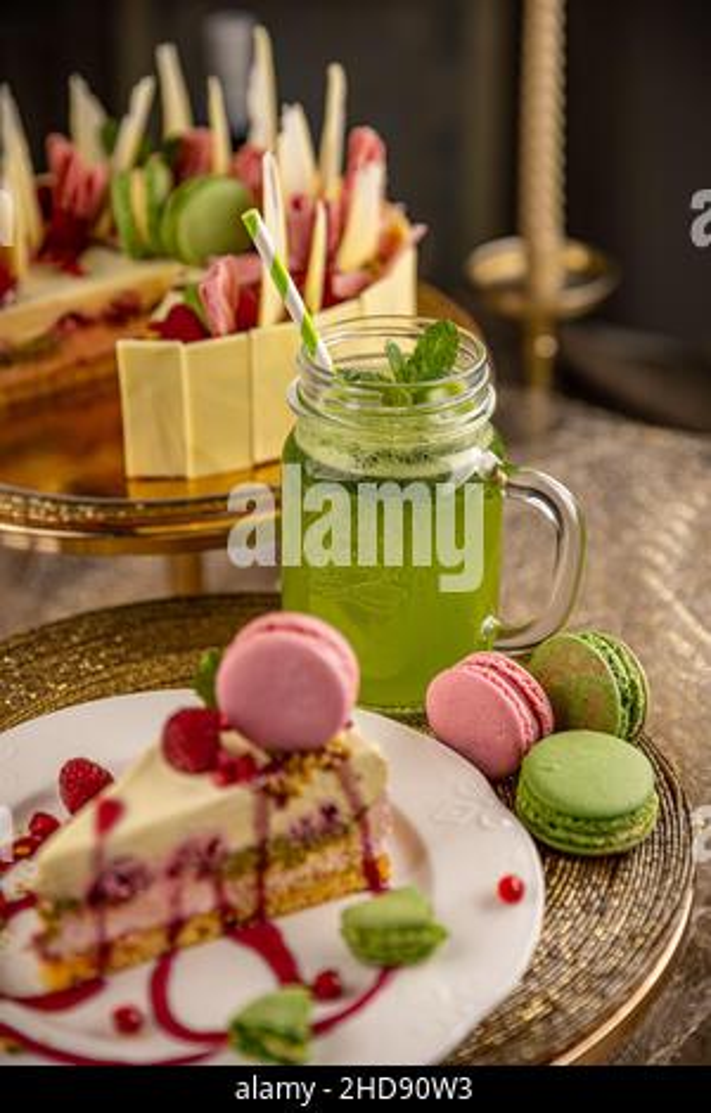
depth at the white chocolate shard located at (x=278, y=235): 104.5 centimetres
estimated depth of the decorated cake located at (x=242, y=309): 107.4 centimetres
the slice of layered cake located at (x=221, y=813) observed depth: 83.9 centimetres
real distance the slice of layered cake located at (x=221, y=813) to the white chocolate shard located at (x=278, y=235): 28.6 centimetres
depth at the mason jar mug located at (x=411, y=512): 92.8 centimetres
direct distance the pink macaron located at (x=287, y=683)–the surface at (x=252, y=477): 24.2 centimetres
real distance the mason jar mug located at (x=411, y=512) to the green striped straw located at (x=285, y=287): 8.5 centimetres
